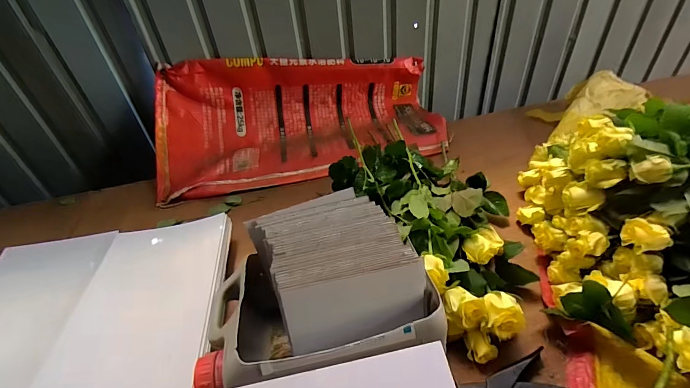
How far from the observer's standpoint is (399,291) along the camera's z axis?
15.93 inches

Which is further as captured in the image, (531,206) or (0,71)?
(0,71)

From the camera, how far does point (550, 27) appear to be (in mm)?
1072

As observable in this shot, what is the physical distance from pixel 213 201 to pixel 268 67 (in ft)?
1.21

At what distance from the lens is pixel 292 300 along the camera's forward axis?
38.3cm

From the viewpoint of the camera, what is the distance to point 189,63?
0.86 metres

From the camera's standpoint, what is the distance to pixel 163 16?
106.0 centimetres

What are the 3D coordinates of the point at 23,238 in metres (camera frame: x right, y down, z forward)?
(-0.654, 0.090, 0.737)

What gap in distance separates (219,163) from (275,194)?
0.18m

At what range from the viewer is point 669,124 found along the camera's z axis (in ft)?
1.65

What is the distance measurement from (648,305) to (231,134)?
0.88m

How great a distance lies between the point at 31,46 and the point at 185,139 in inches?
13.90

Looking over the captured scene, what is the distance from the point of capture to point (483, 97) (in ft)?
3.78

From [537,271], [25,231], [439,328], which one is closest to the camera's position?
[439,328]

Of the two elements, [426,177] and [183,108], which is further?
[183,108]

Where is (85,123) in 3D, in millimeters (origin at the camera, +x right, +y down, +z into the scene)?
(-653, -176, 913)

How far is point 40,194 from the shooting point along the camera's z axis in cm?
98.9

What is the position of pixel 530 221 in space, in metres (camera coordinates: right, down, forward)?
(0.318, 0.047, 0.622)

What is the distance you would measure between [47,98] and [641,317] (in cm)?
122.4

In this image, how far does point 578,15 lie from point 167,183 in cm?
121.8

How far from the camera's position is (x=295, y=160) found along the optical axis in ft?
2.82

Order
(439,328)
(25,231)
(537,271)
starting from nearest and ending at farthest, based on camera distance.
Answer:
(439,328) < (537,271) < (25,231)
